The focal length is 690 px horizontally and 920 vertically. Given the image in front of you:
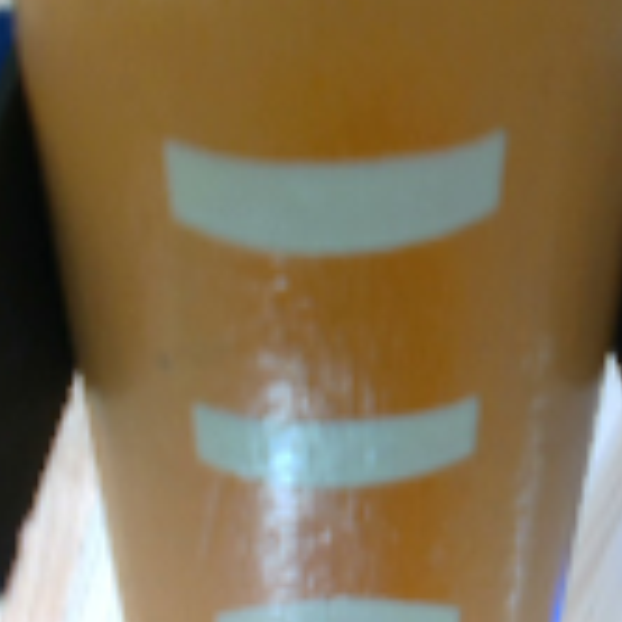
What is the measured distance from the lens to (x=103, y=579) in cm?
41.8

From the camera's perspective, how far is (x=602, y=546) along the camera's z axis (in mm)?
423

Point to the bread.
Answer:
(339,305)

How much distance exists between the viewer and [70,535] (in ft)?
1.343

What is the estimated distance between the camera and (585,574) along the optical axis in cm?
42.8

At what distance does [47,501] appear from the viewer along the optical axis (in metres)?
0.400
